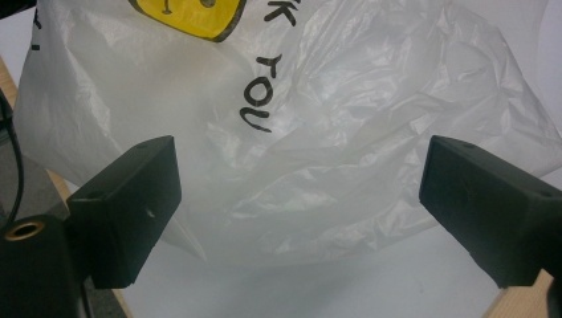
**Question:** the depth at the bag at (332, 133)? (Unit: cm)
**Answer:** Around 21.4cm.

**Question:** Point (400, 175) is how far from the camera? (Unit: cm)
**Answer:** Depth: 15.5cm.

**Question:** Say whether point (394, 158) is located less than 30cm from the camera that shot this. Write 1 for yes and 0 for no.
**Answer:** 1

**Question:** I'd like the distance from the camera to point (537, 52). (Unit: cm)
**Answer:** Roughly 28.6cm from the viewpoint.

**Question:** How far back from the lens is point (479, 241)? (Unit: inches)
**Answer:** It's 3.0in away.

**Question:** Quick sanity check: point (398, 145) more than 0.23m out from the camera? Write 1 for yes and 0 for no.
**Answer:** 0

